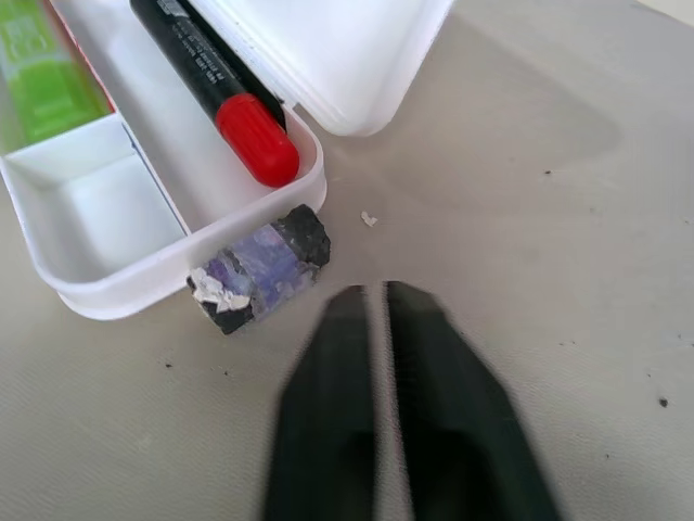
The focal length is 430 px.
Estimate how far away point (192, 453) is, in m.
0.10
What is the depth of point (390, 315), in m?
0.09
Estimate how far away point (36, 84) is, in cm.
14.3
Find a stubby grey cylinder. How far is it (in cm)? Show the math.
Pixel: (259, 269)
Opposite edges: (203, 310), (323, 228)
Span in pixels = sqrt((323 - 203)^2 + (310 - 228)^2) = 145 px
Physical span ≈ 3.7 cm
Depth = focal length * physical span / span in pixels = 430 * 3.7 / 145 = 11.0 cm
